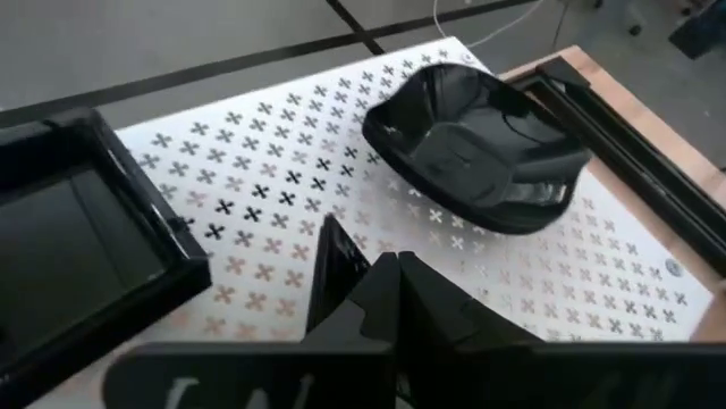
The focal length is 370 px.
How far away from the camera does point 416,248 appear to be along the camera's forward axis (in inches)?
6.21

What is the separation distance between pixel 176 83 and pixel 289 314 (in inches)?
58.14

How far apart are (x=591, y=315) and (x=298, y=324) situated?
0.424 feet

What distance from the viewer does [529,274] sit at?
0.542ft

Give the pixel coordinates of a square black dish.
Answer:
(68, 256)

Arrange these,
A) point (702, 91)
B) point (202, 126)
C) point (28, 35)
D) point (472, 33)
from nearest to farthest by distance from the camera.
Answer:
point (202, 126) → point (28, 35) → point (472, 33) → point (702, 91)

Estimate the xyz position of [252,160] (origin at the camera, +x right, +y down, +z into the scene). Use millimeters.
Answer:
(-49, -20, 158)

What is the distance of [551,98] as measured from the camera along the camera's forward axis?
46.9 cm

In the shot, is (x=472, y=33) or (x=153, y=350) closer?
(x=153, y=350)

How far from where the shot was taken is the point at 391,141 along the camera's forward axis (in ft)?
0.497

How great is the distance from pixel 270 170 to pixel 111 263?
0.072 meters

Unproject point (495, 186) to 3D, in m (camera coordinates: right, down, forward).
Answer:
(0.056, -0.009, 0.160)

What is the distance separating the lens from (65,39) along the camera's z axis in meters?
1.316

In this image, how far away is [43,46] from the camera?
128.0cm

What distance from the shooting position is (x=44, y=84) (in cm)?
120.4

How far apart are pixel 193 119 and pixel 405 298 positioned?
0.128m

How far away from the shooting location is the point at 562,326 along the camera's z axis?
156 millimetres

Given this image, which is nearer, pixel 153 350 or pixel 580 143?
pixel 153 350
